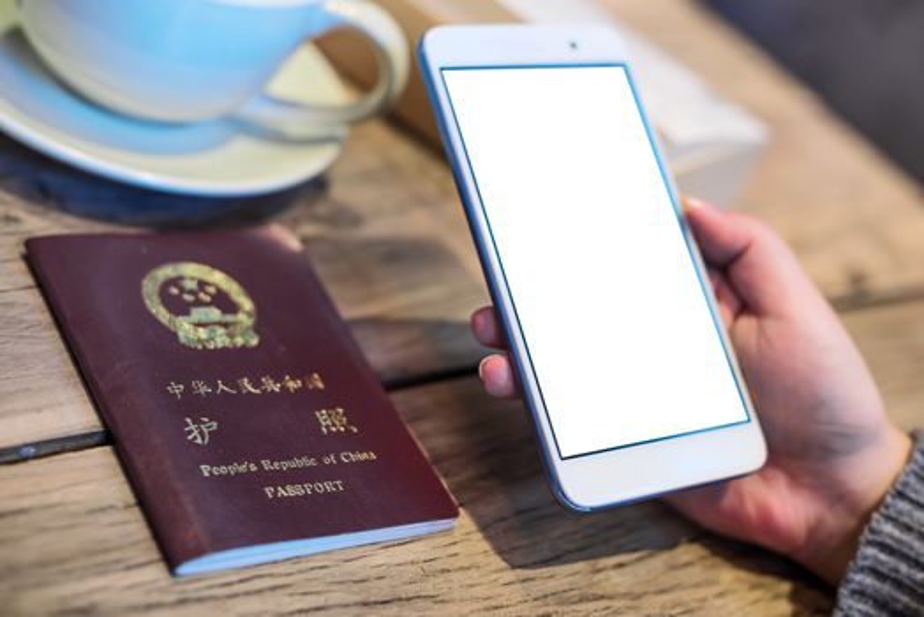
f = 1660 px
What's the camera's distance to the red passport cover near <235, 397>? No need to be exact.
49 cm
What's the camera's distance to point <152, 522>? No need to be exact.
45 cm
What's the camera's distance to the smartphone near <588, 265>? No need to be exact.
53 cm
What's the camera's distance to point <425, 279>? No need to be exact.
60 cm
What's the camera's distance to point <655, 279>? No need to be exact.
54 cm
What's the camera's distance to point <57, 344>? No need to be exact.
49 cm
